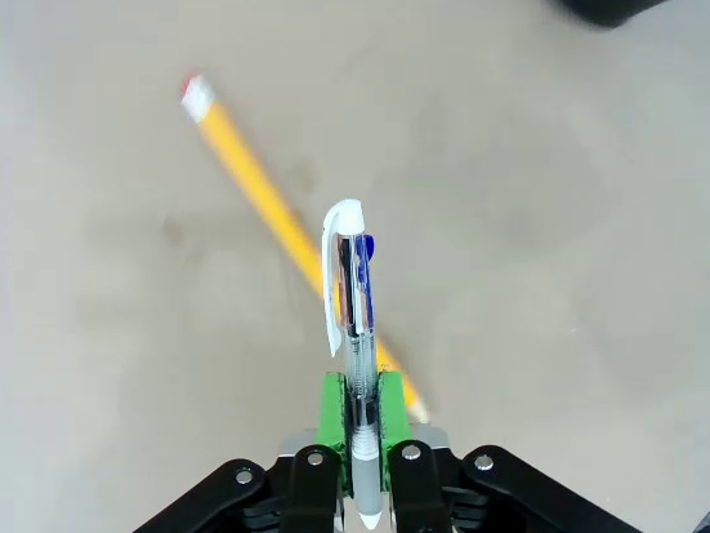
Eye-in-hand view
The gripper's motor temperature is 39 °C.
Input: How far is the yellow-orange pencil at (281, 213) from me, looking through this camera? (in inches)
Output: 7.4
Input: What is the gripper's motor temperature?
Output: The gripper's motor temperature is 39 °C.
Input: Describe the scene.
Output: A black gripper with green fingertips holds a clear and white pen upright in the picture. Behind it, a yellow pencil lies diagonally on a plain greyish surface. Part of a dark object shows at the top right edge.
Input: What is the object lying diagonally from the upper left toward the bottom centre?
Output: It is a yellow pencil with a reddish eraser.
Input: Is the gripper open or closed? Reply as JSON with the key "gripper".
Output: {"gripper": "closed"}
